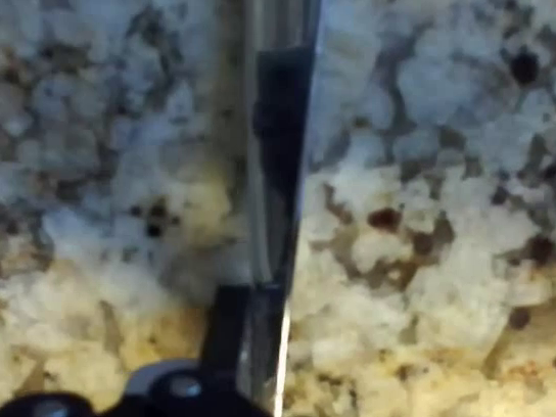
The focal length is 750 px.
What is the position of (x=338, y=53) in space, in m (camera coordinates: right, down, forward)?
(0.012, -0.030, 0.146)

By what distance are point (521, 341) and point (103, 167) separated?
9.5 centimetres

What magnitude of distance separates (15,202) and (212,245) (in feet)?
0.131

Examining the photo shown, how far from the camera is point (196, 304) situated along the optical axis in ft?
0.519

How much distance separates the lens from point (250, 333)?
0.143 m

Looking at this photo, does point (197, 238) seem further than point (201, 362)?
Yes

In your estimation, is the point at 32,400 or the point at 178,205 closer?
the point at 32,400

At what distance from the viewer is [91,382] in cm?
16.3

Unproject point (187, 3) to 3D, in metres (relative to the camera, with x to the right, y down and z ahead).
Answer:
(-0.017, -0.038, 0.145)

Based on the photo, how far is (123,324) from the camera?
16.0cm

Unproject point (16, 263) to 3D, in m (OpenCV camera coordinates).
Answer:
(-0.054, 0.011, 0.158)

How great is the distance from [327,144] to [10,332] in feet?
0.255

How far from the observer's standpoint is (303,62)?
14.7cm

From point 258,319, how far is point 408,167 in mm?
44

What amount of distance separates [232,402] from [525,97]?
0.274 feet

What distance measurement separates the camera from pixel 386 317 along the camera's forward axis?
0.518 feet

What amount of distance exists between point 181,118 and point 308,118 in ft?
0.081

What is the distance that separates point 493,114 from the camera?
14.8 cm

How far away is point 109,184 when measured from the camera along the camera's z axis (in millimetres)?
153

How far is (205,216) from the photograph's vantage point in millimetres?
154
